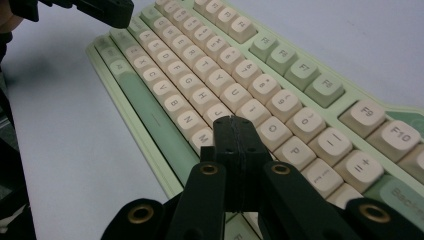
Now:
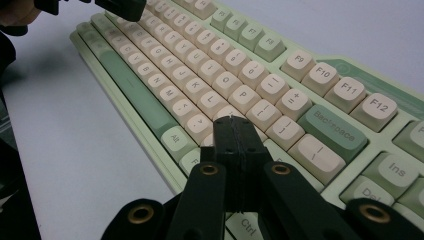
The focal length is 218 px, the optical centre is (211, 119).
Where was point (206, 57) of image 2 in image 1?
[247, 94]
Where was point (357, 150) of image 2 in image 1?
out of view
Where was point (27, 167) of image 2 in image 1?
[34, 205]
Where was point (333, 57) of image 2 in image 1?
[407, 109]
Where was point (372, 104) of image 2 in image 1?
out of view
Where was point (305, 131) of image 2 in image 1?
hidden
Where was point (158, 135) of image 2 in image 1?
hidden
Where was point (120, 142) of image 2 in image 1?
[140, 185]
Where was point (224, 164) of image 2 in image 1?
on the gripper
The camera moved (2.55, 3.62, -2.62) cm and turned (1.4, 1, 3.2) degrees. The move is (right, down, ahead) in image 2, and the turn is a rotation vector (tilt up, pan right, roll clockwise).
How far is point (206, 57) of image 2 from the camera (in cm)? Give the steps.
Match in image 1: (247, 94)
Lens distortion: small
Corrected for the turn = (247, 94) rotated by (-1.4, -1, -3.2) degrees = (242, 98)
Parallax in y = 98 − 57 = 41 px
Pixels from centre = 98 − 119 = -21 px
Depth = (focal length × move down − pixels from centre × move ahead) ÷ parallax = (218 × 3.62 − (-21) × (-2.62)) ÷ 41 = (789.16 − 55.02) ÷ 41 = 734.14 ÷ 41 = 17.9 cm
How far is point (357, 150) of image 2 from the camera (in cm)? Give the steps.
Match in image 1: out of view, so can't triangulate
Depth by eye ≈ 12.1 cm
